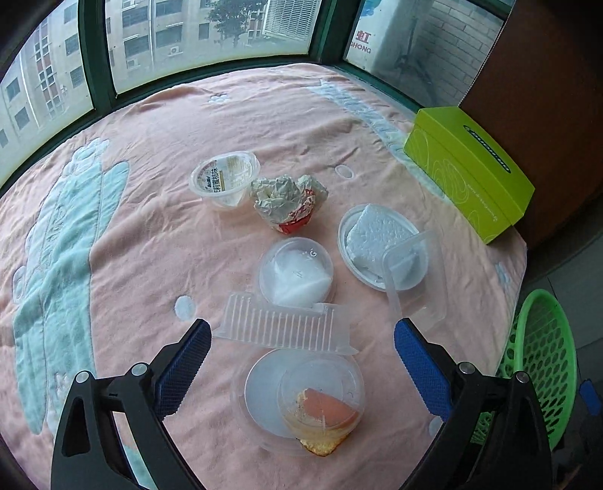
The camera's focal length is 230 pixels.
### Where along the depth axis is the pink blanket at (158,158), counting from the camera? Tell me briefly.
The pink blanket at (158,158) is at a depth of 239 mm.

